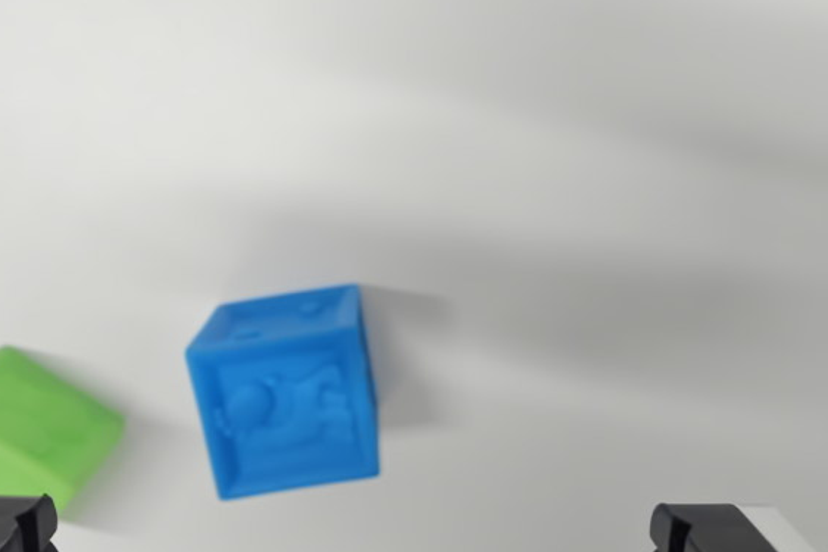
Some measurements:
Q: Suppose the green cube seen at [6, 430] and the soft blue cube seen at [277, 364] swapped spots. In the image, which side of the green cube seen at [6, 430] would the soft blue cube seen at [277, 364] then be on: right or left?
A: left
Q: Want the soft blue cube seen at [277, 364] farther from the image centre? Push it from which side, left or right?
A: right
